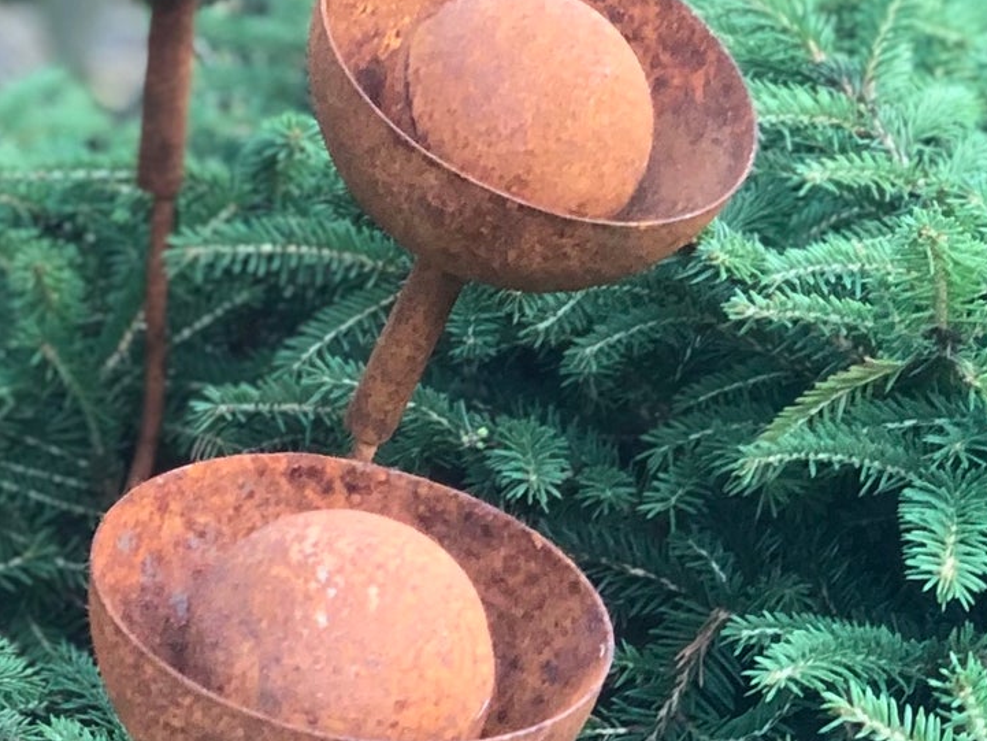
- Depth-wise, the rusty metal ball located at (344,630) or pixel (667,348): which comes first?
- the rusty metal ball located at (344,630)
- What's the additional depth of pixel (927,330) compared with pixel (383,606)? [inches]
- 8.8 inches
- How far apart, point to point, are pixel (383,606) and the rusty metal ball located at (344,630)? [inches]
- 0.4 inches
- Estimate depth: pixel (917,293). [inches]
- 38.3 inches
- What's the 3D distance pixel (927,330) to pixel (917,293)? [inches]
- 0.4 inches
